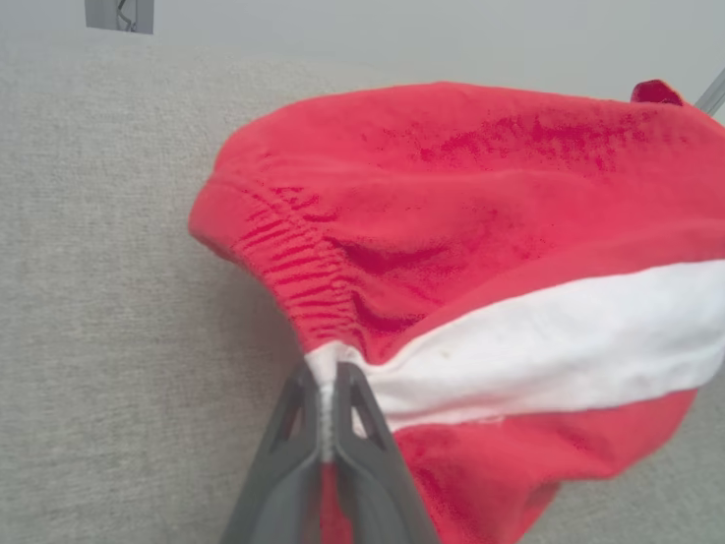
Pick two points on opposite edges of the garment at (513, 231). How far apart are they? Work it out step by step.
True size ≈ 14.6 cm
Opposite edges: (401, 87), (671, 434)
Size in pixels = √((671 - 401)² + (434 - 87)²) = 440 px
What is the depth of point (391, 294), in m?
0.138
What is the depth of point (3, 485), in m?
0.113
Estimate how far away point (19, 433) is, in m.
0.121
